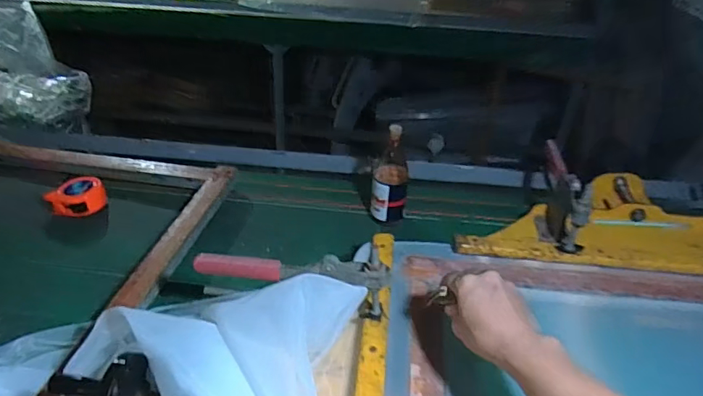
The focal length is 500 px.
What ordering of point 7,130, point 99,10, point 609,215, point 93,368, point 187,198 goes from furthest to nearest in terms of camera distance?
point 99,10, point 7,130, point 187,198, point 609,215, point 93,368

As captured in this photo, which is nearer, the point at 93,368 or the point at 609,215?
the point at 93,368

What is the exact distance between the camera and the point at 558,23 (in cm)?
199.7

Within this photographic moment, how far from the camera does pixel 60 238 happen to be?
0.825m

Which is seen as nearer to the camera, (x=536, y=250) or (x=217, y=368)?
(x=217, y=368)

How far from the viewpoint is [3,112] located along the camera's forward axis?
3.721 feet

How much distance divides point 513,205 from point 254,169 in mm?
531

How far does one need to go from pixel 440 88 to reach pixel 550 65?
1.580ft

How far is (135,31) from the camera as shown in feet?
7.351

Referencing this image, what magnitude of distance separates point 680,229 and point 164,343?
0.782 m

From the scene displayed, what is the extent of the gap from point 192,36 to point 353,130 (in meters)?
0.859

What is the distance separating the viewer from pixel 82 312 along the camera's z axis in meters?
0.744

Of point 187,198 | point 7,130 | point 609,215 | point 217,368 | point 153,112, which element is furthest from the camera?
point 153,112

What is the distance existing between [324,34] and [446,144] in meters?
0.766

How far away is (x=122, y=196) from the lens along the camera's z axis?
35.81 inches

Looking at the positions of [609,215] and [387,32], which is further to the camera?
[387,32]

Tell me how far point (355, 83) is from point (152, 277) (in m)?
1.833

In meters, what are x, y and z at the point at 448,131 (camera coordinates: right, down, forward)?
(0.457, -0.311, 2.364)

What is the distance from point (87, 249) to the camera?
820 mm

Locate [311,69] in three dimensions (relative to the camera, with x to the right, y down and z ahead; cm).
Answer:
(-19.5, -62.4, 244.5)

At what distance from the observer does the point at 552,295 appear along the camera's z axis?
68.1 centimetres

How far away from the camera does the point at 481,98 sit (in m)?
2.246

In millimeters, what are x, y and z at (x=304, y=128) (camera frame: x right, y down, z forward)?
(-226, -335, 2439)
